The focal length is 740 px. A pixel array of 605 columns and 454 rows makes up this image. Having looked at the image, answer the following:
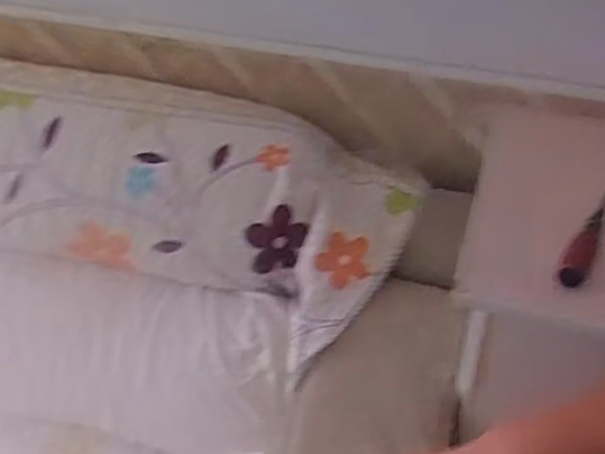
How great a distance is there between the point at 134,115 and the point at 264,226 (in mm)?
250

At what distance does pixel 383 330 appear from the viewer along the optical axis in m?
0.934

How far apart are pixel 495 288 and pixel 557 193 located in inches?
6.73

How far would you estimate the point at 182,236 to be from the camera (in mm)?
970

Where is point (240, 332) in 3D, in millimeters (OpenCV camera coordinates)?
(-80, 137, 966)

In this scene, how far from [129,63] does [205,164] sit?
23.8cm

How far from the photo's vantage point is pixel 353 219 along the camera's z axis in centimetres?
97.0

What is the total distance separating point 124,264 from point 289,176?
256mm

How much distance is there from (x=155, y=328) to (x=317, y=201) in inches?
11.22

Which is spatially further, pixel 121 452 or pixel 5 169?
pixel 121 452

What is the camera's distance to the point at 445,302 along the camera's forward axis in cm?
95.2

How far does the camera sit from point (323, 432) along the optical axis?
0.924 metres

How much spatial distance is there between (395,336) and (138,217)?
367mm

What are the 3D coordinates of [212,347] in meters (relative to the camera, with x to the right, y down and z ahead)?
(-0.117, 0.158, 0.974)

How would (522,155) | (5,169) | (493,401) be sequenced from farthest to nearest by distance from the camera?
(5,169) → (522,155) → (493,401)

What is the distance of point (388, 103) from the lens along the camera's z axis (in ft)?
3.364

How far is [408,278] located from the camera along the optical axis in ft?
3.133

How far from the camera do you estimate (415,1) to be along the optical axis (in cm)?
97.9

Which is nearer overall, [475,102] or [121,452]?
[475,102]

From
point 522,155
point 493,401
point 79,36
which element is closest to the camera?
point 493,401

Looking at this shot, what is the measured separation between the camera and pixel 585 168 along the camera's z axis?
2.881 ft

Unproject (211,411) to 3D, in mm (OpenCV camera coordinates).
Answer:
(-119, 241, 972)

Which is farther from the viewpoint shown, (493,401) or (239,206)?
(239,206)
